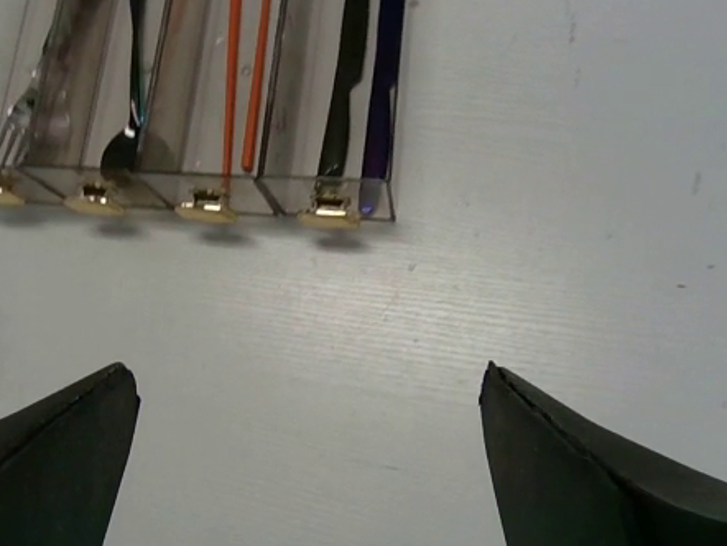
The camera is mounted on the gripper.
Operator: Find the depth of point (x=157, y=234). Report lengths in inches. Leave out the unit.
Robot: 18.0
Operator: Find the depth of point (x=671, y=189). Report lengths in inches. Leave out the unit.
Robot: 16.7
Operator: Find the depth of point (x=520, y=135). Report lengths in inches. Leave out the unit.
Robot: 17.5
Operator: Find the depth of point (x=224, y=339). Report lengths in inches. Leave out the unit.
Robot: 16.9
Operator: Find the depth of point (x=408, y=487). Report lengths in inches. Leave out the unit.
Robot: 15.4
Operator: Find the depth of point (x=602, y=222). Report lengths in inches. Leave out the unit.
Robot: 16.6
